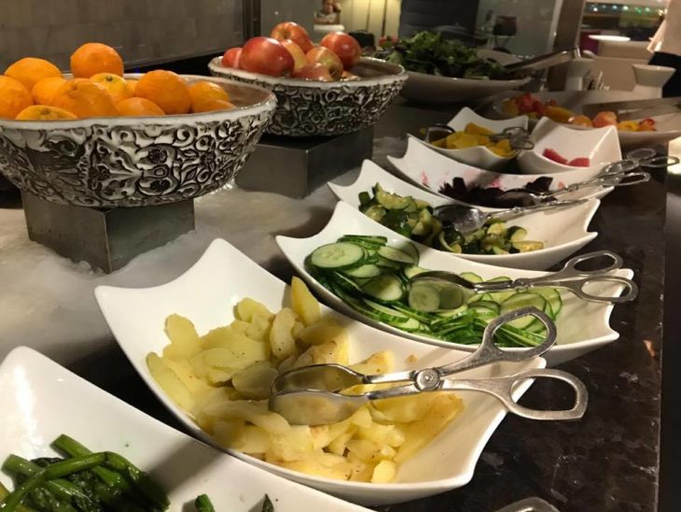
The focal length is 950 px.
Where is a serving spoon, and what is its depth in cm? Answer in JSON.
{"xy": [479, 218], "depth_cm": 112.3}
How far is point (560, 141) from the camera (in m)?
1.494
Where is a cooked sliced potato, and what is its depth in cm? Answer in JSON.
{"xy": [170, 382], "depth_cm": 74.4}
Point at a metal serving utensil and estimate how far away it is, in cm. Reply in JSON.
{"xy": [337, 405], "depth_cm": 72.7}
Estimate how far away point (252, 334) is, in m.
0.838
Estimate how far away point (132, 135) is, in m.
0.860
